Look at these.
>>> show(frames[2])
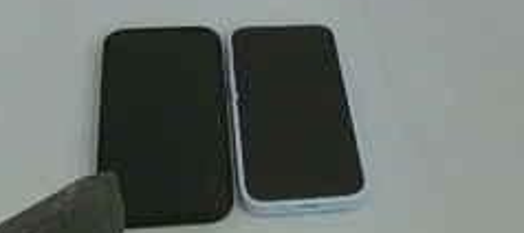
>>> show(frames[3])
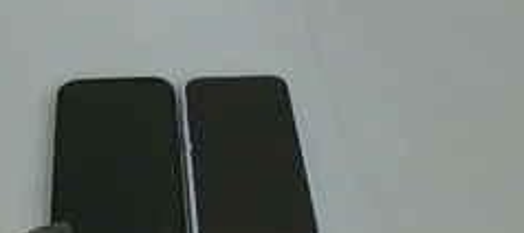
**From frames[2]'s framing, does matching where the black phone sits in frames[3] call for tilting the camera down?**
no

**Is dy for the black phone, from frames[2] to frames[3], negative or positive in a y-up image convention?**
negative

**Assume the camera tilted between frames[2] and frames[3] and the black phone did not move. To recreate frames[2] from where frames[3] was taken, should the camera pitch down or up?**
down

